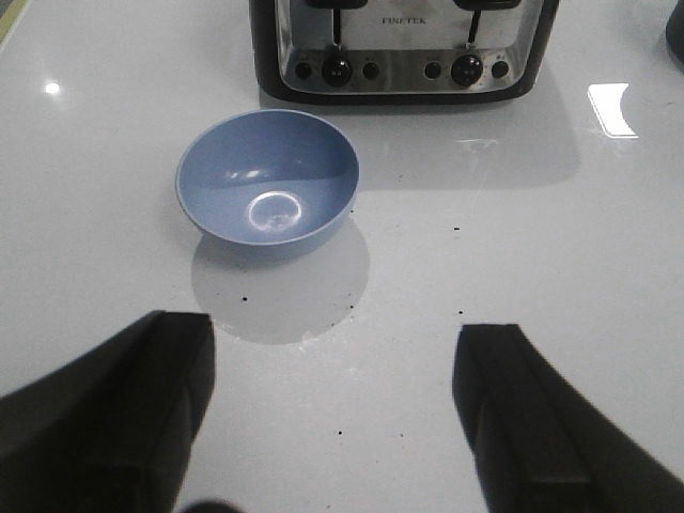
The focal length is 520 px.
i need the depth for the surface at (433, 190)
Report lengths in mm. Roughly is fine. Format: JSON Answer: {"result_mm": 449}
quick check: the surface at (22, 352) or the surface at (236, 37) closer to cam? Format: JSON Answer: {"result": "surface at (22, 352)"}
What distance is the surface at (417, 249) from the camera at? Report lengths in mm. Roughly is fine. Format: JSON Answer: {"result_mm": 412}
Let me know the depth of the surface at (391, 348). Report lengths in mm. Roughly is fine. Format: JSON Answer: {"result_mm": 361}
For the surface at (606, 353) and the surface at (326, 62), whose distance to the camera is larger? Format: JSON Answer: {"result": "surface at (326, 62)"}
